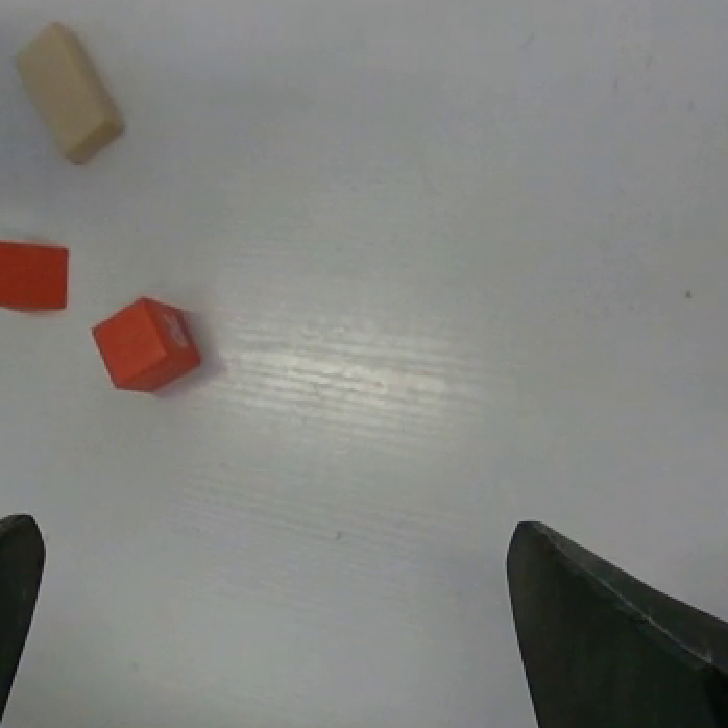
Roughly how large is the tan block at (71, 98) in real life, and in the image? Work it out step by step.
Physical size ~ 6.0 cm
Edges: (37, 38), (100, 149)
Size in the image = sqrt((100 - 37)**2 + (149 - 38)**2) = 128 px
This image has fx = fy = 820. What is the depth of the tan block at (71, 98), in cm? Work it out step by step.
Depth = focal length * physical size / size in the image = 820 * 6.0 / 128 = 38.4 cm
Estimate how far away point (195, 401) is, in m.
0.361
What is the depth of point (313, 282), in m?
0.344
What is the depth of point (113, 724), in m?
0.373
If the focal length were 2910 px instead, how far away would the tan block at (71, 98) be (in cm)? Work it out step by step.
Depth = focal length * physical size / size in the image = 2910 * 6.0 / 128 = 136.4 cm
